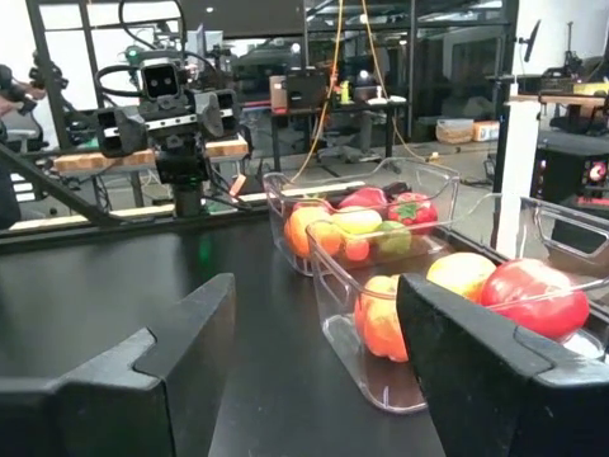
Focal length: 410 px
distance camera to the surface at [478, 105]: 4746 mm
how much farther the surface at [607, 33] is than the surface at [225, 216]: 3370 mm
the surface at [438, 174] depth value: 638 mm
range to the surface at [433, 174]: 656 mm
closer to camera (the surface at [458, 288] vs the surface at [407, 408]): the surface at [407, 408]
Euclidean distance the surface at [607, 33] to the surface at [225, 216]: 4943 mm
